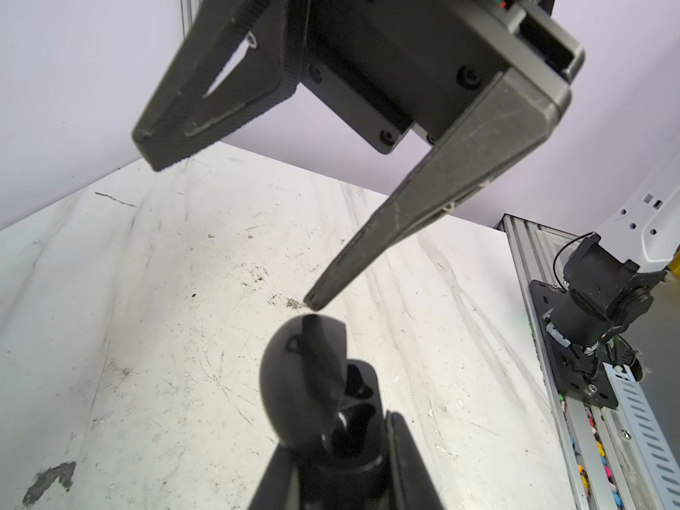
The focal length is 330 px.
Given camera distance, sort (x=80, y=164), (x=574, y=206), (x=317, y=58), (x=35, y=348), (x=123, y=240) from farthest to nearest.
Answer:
(x=574, y=206) → (x=80, y=164) → (x=123, y=240) → (x=35, y=348) → (x=317, y=58)

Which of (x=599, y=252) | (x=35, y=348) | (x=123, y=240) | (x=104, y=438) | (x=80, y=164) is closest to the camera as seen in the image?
(x=104, y=438)

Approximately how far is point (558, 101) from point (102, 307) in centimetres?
44.8

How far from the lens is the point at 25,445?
27.8cm

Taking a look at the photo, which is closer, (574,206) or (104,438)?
(104,438)

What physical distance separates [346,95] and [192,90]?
6.3cm

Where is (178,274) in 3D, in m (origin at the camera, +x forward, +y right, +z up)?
(0.438, -0.208, -0.022)

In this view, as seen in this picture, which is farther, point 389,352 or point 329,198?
point 329,198

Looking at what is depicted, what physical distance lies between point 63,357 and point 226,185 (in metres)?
0.359

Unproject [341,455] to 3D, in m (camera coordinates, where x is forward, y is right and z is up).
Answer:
(0.077, 0.000, -0.042)

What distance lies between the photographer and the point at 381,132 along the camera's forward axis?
0.140 m

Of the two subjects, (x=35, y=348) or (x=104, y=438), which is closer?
(x=104, y=438)

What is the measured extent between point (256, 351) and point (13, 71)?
44.4cm

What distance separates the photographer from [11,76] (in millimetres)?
415

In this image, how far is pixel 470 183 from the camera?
0.089 metres

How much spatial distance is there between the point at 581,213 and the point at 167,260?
0.791m

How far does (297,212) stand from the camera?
595 mm

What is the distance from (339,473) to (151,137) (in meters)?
0.094

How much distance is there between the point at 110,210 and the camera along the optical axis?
1.648 ft

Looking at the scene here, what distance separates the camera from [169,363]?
0.349 metres

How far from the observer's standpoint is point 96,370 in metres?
0.331

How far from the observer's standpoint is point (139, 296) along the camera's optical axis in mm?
401

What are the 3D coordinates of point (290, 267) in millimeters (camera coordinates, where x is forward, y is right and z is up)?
(486, -71, -16)
